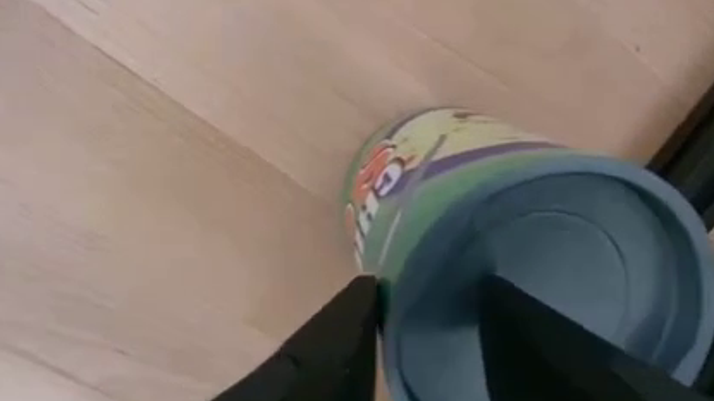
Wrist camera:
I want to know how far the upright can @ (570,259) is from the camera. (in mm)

103 millimeters.

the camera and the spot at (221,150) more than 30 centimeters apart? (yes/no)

No.

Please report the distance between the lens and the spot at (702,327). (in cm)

It's about 10.1 centimeters away.

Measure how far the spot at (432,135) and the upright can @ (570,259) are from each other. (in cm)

About 4.3 centimeters, straight-line.

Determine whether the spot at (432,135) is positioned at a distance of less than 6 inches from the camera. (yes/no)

Yes.

